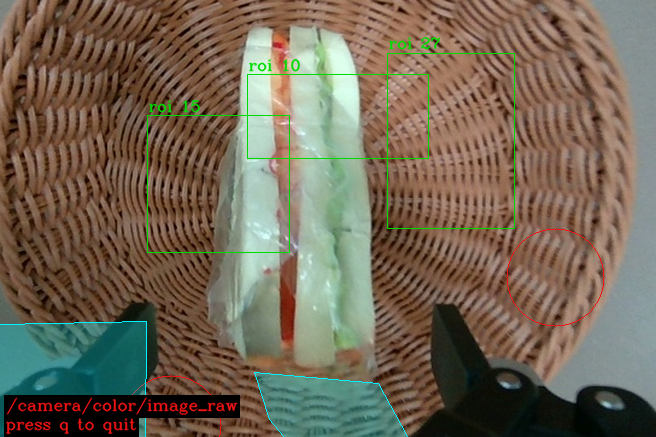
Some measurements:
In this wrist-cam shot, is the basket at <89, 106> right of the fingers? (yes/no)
no

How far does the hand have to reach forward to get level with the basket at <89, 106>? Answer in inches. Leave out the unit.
3.4

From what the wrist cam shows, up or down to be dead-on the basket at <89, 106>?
up

